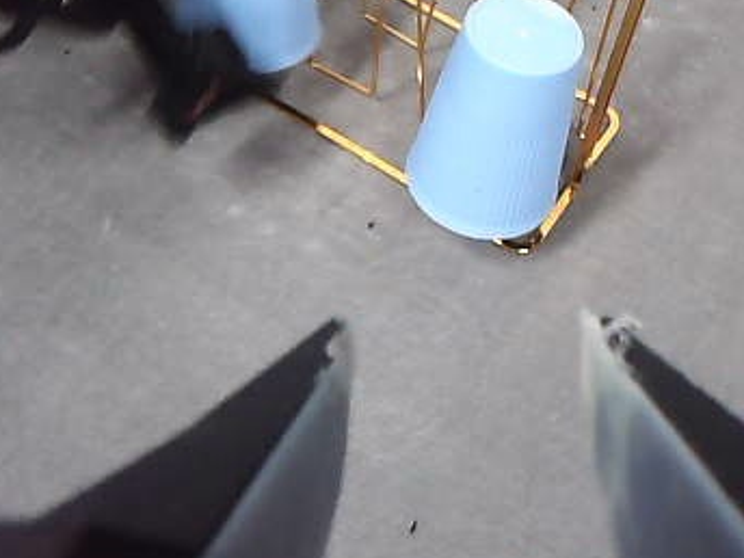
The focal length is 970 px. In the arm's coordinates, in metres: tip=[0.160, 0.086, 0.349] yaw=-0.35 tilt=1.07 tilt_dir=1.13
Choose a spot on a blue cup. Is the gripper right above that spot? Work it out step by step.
Blue cup: pixel (485, 156)
Going straight down, the gripper lands: below the picture
Offset right in the picture: about 0.039 m
Offset up in the picture: about 0.227 m
Picture right, in the arm's axes = (cos(yaw), sin(yaw)) = (cos(-0.35), sin(-0.35)) = (0.939, -0.343)
Picture up, in the arm's axes = (-sin(yaw), cos(yaw)) = (0.343, 0.939)
Move = offset right * picture right + offset up * picture up = 0.039 * (0.939, -0.343) + 0.227 * (0.343, 0.939) = (0.114, 0.200) m
Goal = tip + move = (0.160, 0.086) + (0.114, 0.200) = (0.274, 0.286) m
Length of the move = sqrt(0.114^2 + 0.200^2) = 0.230 m
Lined up (within 0.02 m)? 0.230 >= 0.02, so no
